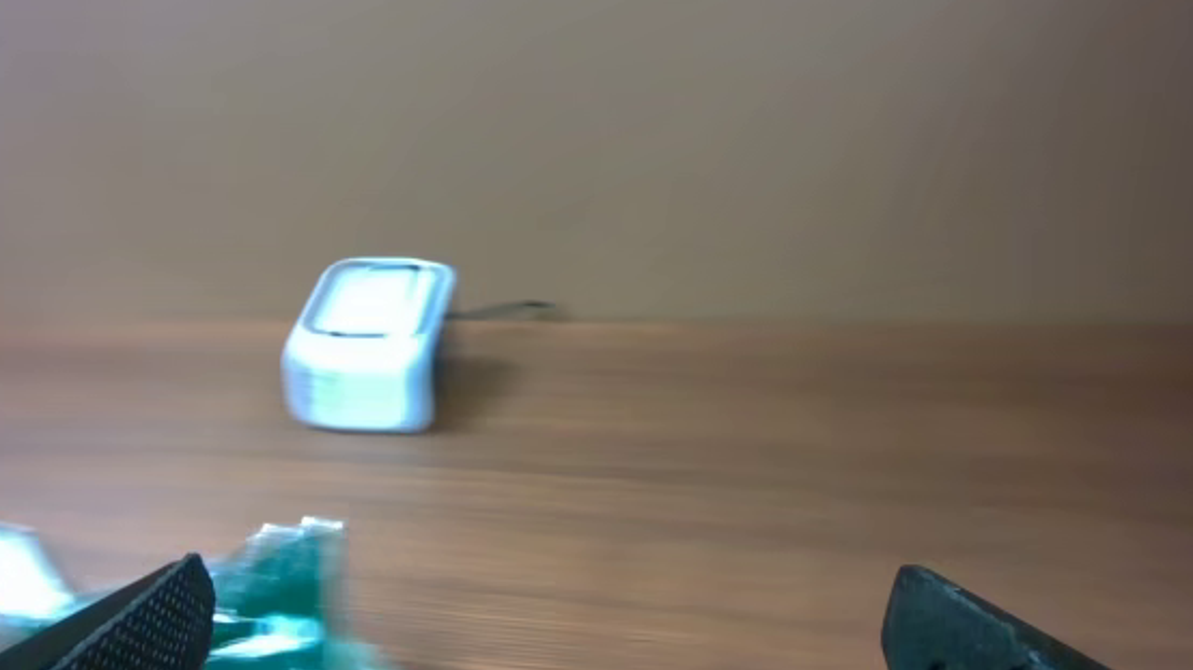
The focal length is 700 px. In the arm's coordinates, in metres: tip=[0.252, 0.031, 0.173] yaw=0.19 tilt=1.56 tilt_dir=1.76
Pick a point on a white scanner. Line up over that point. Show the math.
White scanner: at (367, 332)
Going straight down, the gripper lands: below the picture
Gap right in the picture ≈ -0.142 m
Gap up in the picture ≈ 0.376 m
Picture right, in the arm's axes = (cos(yaw), sin(yaw)) = (cos(0.19), sin(0.19)) = (0.982, 0.189)
Picture up, in the arm's axes = (-sin(yaw), cos(yaw)) = (-0.189, 0.982)
Move = gap right × picture right + gap up × picture up = -0.142 × (0.982, 0.189) + 0.376 × (-0.189, 0.982) = (-0.211, 0.342) m
New position = tip + move = (0.252, 0.031) + (-0.211, 0.342) = (0.041, 0.373) m
Length of the move = √((-0.211)² + 0.342²) = 0.402 m
Lined up already (within 0.02 m)? 0.402 ≥ 0.02, so no
